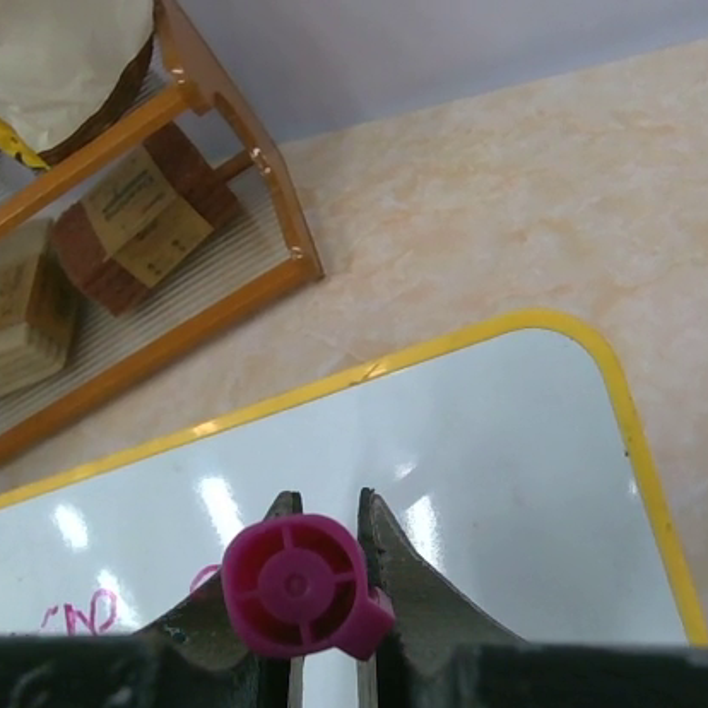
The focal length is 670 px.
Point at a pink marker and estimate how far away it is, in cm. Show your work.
Pixel: (300, 589)
Opposite edges: (306, 654), (309, 514)
Size in the image = sqrt((309 - 306)^2 + (654 - 514)^2) = 140 px
True size: about 1.5 cm
Depth = focal length * true size / size in the image = 670 * 1.5 / 140 = 7.2 cm
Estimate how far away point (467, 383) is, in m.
0.200
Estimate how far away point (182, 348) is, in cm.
52.8
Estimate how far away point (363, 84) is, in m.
0.578
